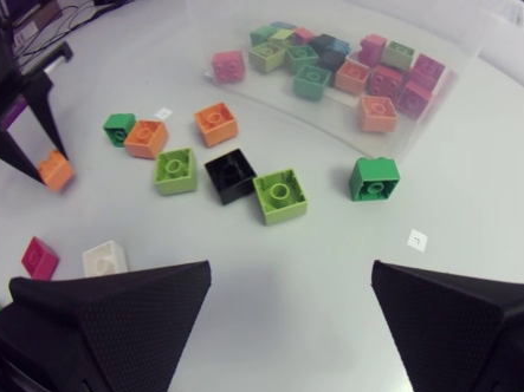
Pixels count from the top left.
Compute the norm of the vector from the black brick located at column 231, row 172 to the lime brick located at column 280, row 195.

As the crow flies, the black brick located at column 231, row 172 to the lime brick located at column 280, row 195 is 4.3 centimeters.

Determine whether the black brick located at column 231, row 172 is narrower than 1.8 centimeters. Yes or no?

No

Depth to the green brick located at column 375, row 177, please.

The range from the camera to the green brick located at column 375, row 177 is 19.0 centimeters.

